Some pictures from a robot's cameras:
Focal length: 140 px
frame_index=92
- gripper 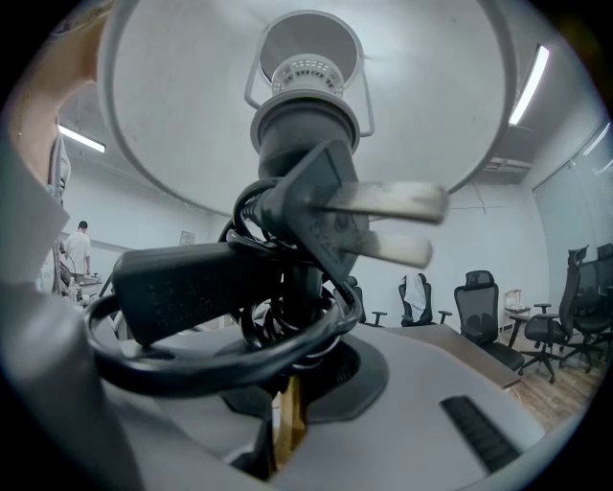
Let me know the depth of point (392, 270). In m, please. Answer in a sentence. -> Point (392, 270) has a depth from the camera of 2.02 metres.
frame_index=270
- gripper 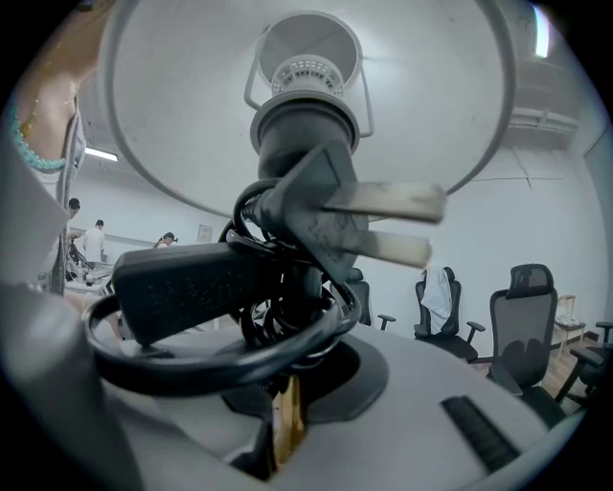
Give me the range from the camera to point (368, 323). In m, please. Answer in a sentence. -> The camera sees point (368, 323) at a depth of 1.52 metres.
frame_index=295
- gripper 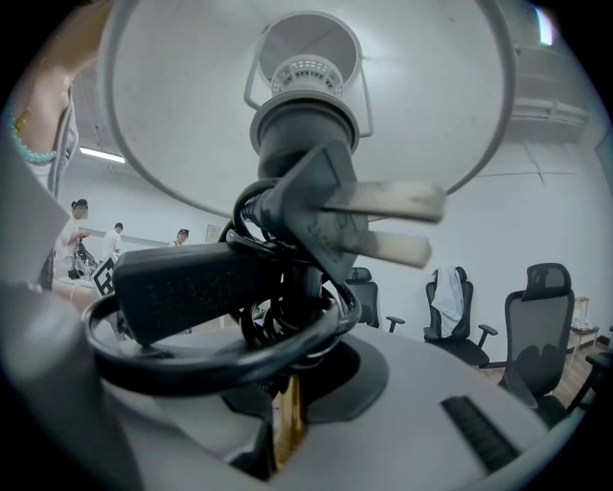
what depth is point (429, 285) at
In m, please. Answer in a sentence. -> The camera is separated from point (429, 285) by 1.17 metres.
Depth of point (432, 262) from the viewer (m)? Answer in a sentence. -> Point (432, 262) has a depth from the camera of 1.25 metres.
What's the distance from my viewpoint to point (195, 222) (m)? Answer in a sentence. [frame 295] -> The distance between the lens and point (195, 222) is 3.79 metres.
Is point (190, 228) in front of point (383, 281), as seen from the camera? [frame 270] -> No
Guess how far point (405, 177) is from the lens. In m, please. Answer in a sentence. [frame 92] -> Point (405, 177) sits 2.07 metres from the camera.
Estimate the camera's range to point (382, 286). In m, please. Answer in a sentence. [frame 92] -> From the lens, point (382, 286) is about 2.04 metres away.
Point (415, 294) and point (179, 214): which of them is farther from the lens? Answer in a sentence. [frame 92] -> From the camera's viewpoint, the farther of point (415, 294) and point (179, 214) is point (179, 214).
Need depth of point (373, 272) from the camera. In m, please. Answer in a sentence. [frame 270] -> By my estimate, point (373, 272) is 1.70 metres from the camera.
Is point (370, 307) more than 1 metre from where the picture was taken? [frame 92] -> Yes
